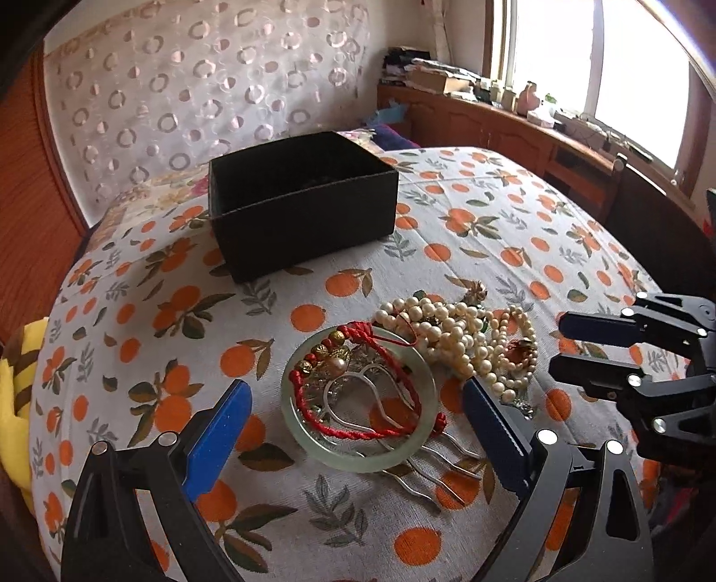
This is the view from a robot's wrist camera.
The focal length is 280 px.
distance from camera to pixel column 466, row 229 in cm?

22.2

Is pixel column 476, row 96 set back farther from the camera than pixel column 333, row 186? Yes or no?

yes

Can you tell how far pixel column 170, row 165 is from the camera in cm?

144.2

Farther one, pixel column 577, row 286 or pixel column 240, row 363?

pixel column 577, row 286

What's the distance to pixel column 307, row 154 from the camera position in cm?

24.1

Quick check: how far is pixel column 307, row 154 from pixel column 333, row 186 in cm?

11.9

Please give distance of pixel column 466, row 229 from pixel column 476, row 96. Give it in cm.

178.9

